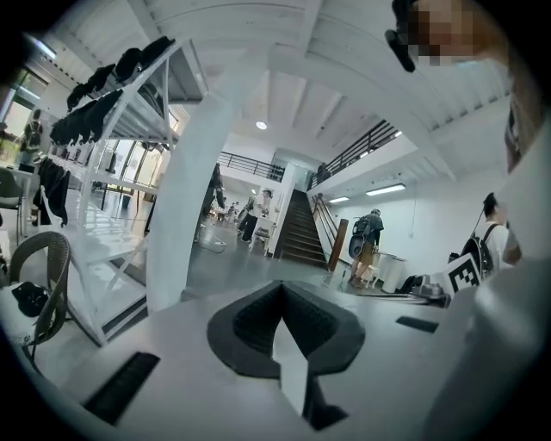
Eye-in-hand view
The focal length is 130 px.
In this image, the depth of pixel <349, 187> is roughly 3.91m.
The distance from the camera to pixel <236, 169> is 6.38m.
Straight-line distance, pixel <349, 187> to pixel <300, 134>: 4.57m.
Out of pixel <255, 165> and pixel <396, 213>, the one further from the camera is pixel <255, 165>.
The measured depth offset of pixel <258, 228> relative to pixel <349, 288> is 1.08m.
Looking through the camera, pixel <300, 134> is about 6.41m away.
